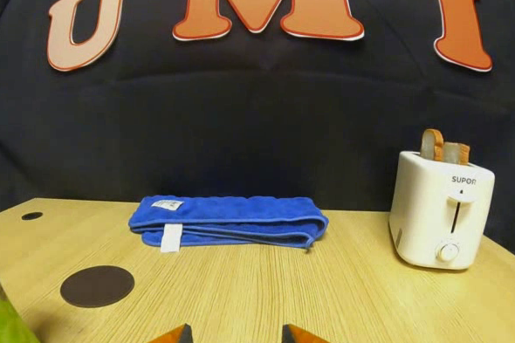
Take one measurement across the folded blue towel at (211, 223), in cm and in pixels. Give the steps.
Real span ≈ 34.6 cm
Opposite edges: (129, 223), (326, 225)
Span in the image = √((326 − 129)² + (225 − 223)²) = 197 px
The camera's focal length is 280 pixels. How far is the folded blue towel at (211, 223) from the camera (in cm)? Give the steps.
Depth = focal length × real span / span in the image = 280 × 34.6 / 197 = 49.2 cm
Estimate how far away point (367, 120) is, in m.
0.473
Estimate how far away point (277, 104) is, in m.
0.499
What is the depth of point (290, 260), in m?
0.381
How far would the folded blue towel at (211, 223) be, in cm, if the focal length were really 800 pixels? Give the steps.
Depth = focal length × real span / span in the image = 800 × 34.6 / 197 = 140.5 cm
